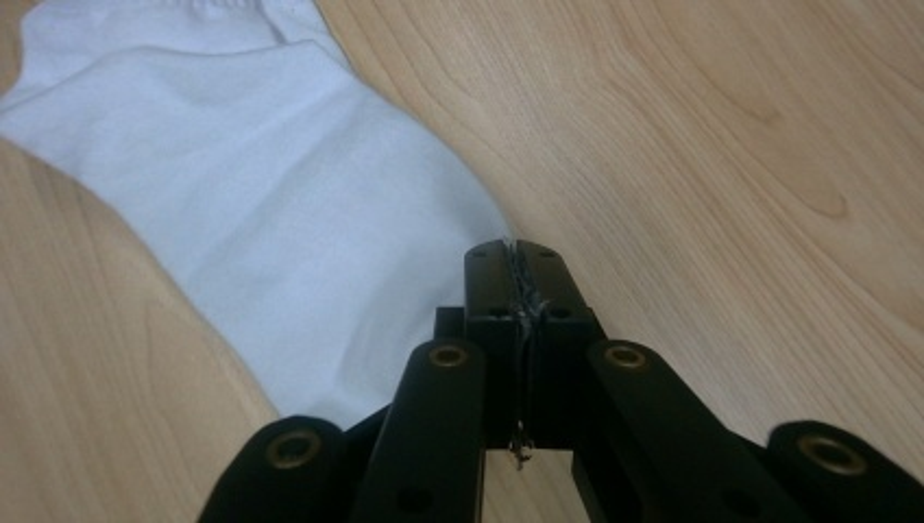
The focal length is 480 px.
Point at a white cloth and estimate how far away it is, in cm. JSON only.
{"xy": [310, 212], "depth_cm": 15.7}
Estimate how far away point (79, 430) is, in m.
0.15
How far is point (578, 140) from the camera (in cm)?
17.4
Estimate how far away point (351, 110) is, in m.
0.17
